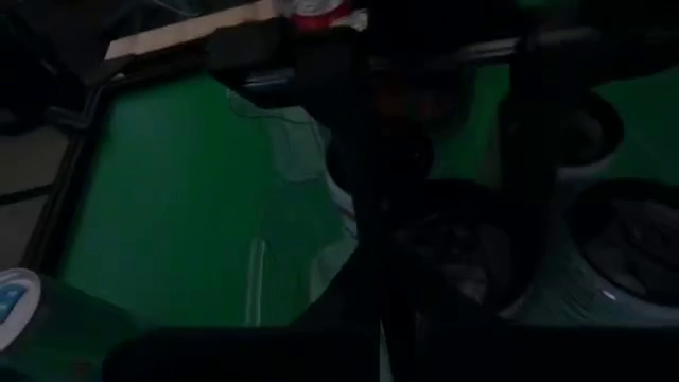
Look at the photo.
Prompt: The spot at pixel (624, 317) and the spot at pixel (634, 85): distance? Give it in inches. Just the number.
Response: 14.6

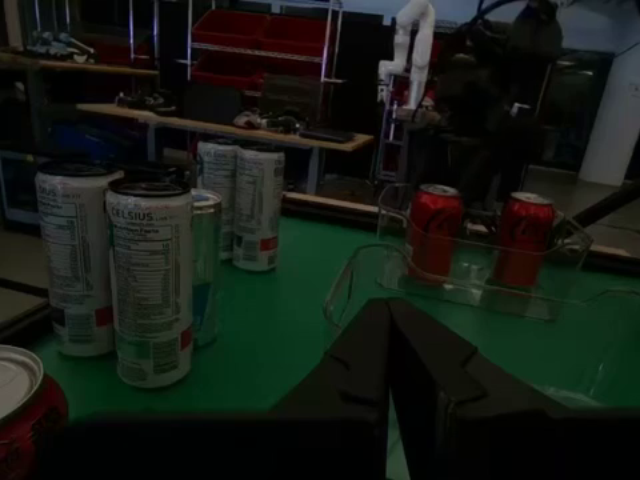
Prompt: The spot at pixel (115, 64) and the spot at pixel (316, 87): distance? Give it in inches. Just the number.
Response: 69.8

